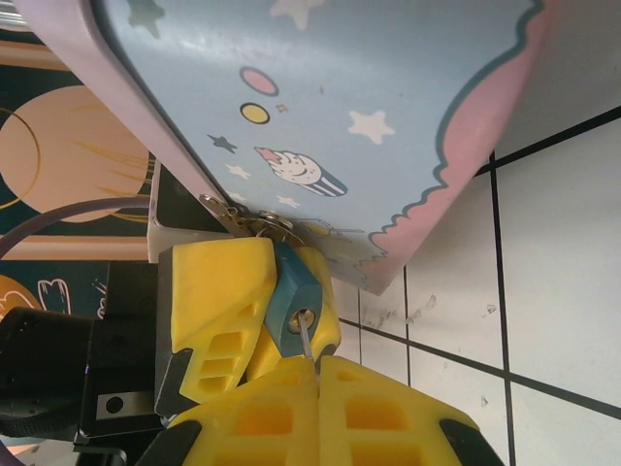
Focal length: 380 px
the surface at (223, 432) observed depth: 6.1 cm
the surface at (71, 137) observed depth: 69.2 cm
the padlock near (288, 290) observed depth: 10.5 cm
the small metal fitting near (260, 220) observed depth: 11.7 cm
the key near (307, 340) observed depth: 11.2 cm
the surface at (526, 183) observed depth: 16.6 cm
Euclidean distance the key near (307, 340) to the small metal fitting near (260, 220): 3.8 cm
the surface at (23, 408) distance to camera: 19.4 cm
